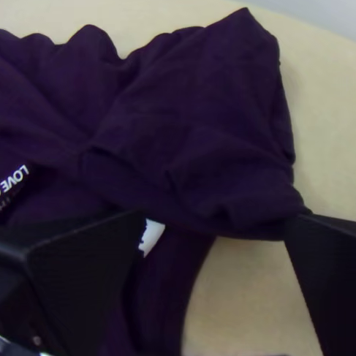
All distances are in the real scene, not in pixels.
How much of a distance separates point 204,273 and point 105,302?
71 mm

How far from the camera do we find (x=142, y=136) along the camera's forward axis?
5.25 inches

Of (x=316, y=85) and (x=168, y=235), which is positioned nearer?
(x=168, y=235)

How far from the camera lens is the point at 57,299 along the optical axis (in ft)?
0.186

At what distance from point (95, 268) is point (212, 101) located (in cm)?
10.9

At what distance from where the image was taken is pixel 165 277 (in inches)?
5.29

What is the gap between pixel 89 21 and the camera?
249 millimetres

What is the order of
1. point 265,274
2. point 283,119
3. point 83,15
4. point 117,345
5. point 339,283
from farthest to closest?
1. point 83,15
2. point 283,119
3. point 265,274
4. point 117,345
5. point 339,283

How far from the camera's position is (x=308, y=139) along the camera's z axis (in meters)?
0.182

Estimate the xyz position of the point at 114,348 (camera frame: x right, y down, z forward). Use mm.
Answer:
(-37, 91, 109)

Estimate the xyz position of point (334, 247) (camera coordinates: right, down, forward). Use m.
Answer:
(0.047, 0.023, 0.065)

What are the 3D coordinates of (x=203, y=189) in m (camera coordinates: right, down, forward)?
(0.013, 0.006, 0.131)

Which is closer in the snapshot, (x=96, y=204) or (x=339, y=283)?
(x=339, y=283)

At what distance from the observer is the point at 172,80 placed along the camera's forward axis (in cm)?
14.5

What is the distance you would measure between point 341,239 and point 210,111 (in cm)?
10.2

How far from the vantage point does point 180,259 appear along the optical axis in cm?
13.8

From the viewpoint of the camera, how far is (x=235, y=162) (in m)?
0.131

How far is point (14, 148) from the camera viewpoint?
14.9 centimetres

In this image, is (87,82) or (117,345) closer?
(117,345)

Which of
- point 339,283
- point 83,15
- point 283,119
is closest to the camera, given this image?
point 339,283

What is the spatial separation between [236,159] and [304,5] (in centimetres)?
40.8

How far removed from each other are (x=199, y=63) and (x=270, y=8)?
35.2 centimetres

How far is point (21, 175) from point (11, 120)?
43mm
